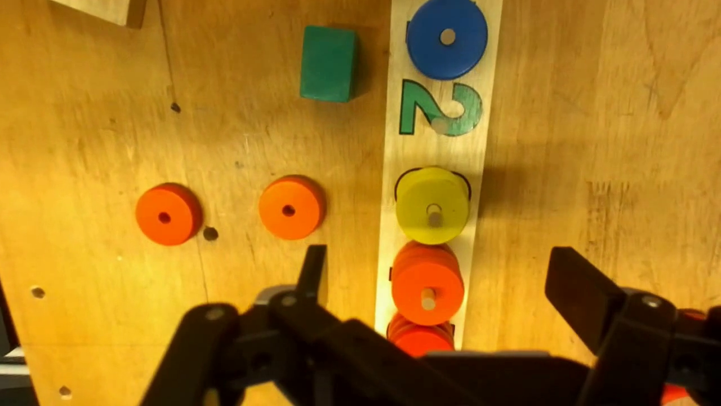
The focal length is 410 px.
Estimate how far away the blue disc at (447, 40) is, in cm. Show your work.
Actual span ≈ 3.8 cm
Edges: (406, 40), (487, 40)
Apparent span = 487 - 406 = 81 px
Depth = focal length * actual span / apparent span = 410 * 3.8 / 81 = 19.2 cm
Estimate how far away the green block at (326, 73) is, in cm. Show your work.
Actual span ≈ 3.1 cm
Edges: (324, 100), (331, 28)
Apparent span = sqrt((331 - 324)^2 + (100 - 28)^2) = 72 px
Depth = focal length * actual span / apparent span = 410 * 3.1 / 72 = 17.7 cm
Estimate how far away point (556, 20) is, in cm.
20.5
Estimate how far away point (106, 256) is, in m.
0.27
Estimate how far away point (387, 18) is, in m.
0.21
